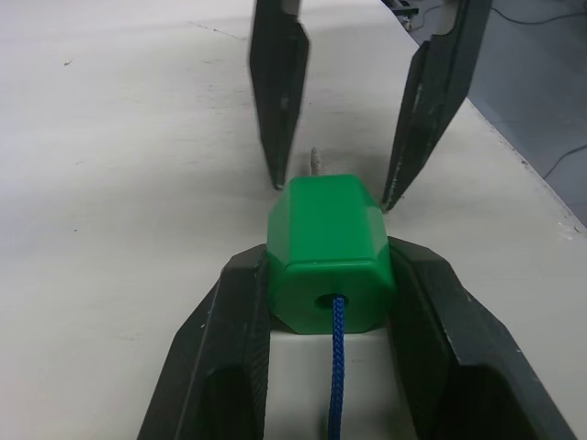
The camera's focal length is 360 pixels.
Quick one: the green block located at (329, 242) or pixel (115, 202), which is farther out from the camera? Answer: pixel (115, 202)
distance camera pixel (253, 163)
(in cm) Answer: 13.7
Farther one, pixel (294, 198) or pixel (177, 227)? Answer: pixel (177, 227)
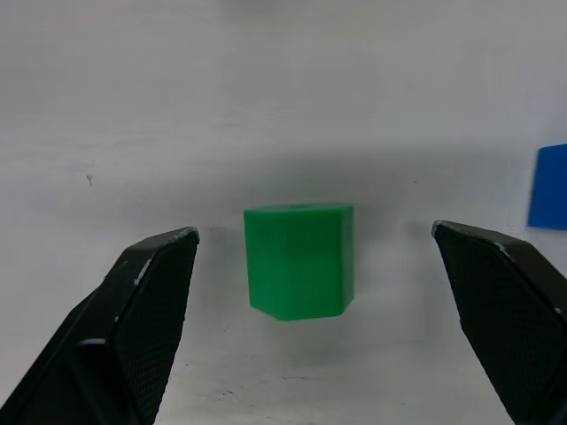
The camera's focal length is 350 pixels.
distance camera pixel (175, 46)
(in cm) Answer: 10.6
Farther one, the green block located at (299, 259) or pixel (322, 36)? Answer: pixel (322, 36)
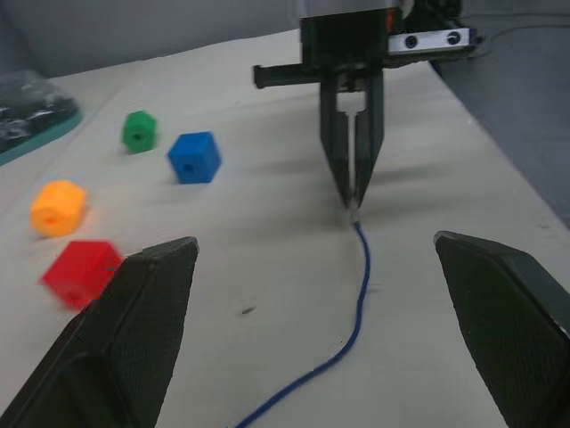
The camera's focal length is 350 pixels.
distance camera pixel (514, 398)
(in cm) Answer: 6.6
Farther one, pixel (239, 166) or pixel (363, 308)? Answer: pixel (239, 166)
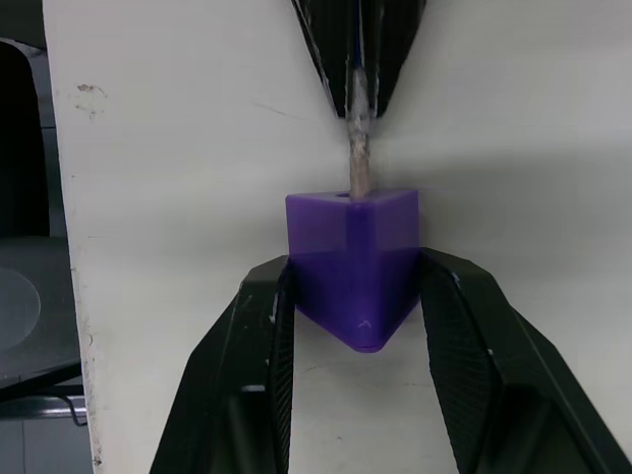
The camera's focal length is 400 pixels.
distance camera pixel (128, 394)
(in cm) Answer: 10.8
Farther one, the purple wedge block located at (353, 254) or pixel (136, 214)? Answer: pixel (136, 214)
